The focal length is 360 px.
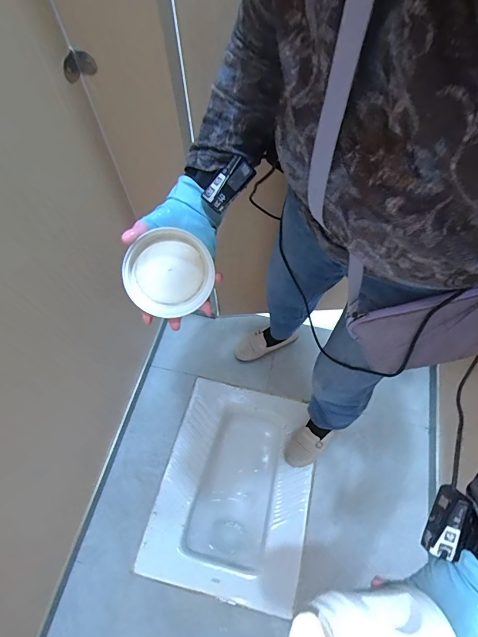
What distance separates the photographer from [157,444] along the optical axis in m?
1.163

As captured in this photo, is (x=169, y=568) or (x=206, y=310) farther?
(x=169, y=568)

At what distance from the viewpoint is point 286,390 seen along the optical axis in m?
1.226

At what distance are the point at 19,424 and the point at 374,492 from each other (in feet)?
3.360

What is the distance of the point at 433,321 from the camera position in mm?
466

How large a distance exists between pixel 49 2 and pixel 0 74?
22.3cm

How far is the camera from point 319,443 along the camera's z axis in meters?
1.089

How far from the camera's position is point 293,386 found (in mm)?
1224

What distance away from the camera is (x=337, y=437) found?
3.761 feet

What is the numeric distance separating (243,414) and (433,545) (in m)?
0.854

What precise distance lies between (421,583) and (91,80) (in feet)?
2.887

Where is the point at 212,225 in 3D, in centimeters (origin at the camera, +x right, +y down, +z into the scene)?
(-3.5, -12.3, 47.2)

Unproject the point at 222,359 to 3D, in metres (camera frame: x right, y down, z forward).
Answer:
(-0.057, 0.147, 1.266)

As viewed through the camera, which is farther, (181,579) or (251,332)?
(251,332)

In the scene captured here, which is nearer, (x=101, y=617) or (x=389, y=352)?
(x=389, y=352)

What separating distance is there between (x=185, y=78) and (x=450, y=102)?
0.509 metres

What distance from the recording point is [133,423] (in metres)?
1.175

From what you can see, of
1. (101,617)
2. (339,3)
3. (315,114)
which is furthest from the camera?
(101,617)

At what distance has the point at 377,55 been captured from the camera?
0.212 metres

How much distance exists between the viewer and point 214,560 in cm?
102.3

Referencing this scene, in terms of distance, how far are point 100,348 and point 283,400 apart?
2.029 ft

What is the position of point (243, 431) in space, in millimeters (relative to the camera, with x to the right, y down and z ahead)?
(15, 379, 1189)

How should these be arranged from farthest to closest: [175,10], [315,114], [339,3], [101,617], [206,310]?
[101,617] → [175,10] → [206,310] → [315,114] → [339,3]
